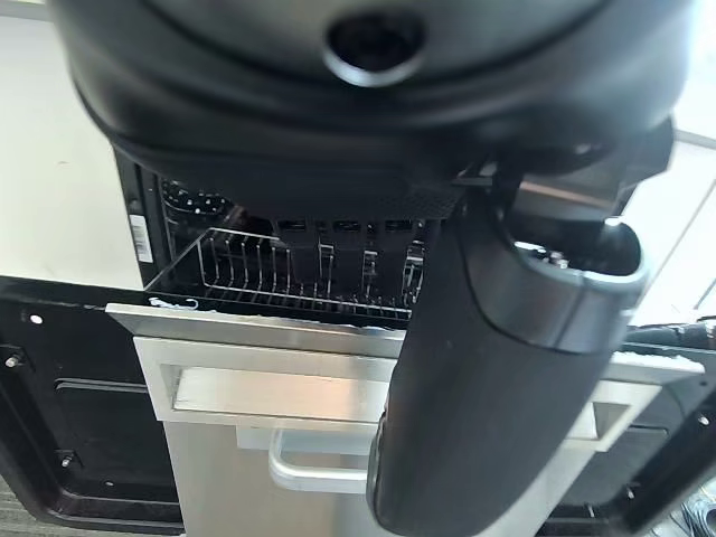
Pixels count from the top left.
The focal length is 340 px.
From the camera, how far is the spot at <346, 175>? [centimetres] Number only. -> 6.3
What's the z-distance of the spot at <650, 139> from the camera? [centimetres] Number only. -> 5.8
how far away is the spot at <342, 168> from the camera in this shot
[centimetres] Number only. -> 6.1
How far does the spot at <319, 189> lie from the point of view of this shot? [centimetres] Number only. -> 6.9
